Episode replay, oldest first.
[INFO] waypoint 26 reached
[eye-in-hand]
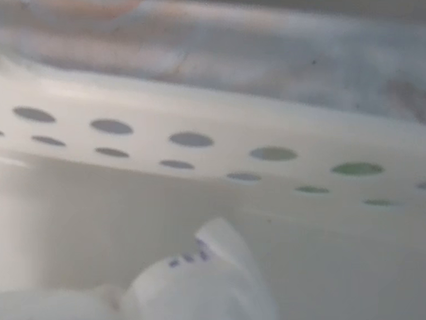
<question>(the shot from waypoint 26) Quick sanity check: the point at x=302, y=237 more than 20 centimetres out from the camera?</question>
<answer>No</answer>
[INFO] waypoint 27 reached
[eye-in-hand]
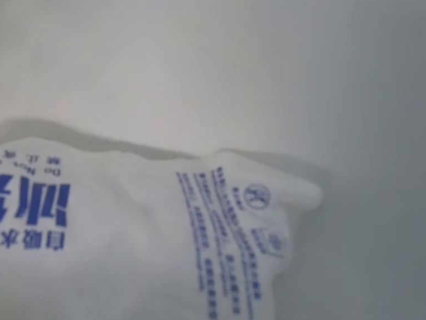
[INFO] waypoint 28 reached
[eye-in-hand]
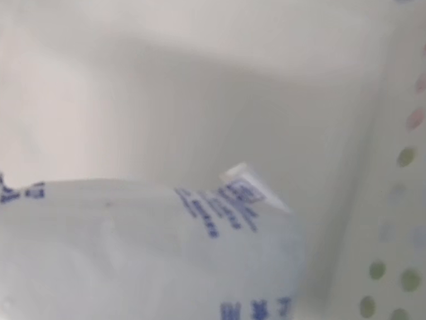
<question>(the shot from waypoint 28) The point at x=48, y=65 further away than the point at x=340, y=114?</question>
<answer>No</answer>
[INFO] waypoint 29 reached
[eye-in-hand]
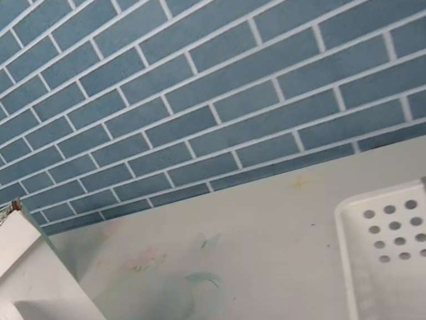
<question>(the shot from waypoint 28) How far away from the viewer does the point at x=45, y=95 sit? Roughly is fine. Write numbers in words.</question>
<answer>Sixteen centimetres</answer>
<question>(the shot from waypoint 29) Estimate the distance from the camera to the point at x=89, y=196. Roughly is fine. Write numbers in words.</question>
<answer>Seventy-six centimetres</answer>
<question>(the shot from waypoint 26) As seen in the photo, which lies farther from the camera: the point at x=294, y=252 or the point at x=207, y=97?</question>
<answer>The point at x=294, y=252</answer>
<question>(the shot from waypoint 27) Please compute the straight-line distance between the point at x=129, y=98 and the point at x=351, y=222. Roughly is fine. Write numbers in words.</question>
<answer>Six centimetres</answer>
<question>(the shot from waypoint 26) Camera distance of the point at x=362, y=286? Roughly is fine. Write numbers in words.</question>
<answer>Twelve centimetres</answer>
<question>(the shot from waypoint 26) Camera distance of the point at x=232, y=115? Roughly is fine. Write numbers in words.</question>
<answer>Seven centimetres</answer>
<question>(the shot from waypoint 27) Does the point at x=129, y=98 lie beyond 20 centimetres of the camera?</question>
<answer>No</answer>
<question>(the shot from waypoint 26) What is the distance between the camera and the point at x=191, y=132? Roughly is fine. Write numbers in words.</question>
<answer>Eight centimetres</answer>
